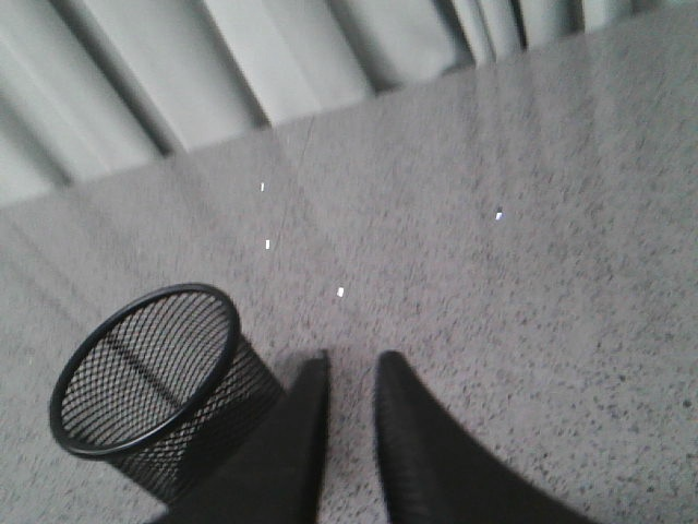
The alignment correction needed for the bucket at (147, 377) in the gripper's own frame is 107 mm left and 91 mm down.
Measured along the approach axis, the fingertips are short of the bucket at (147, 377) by 146 mm.
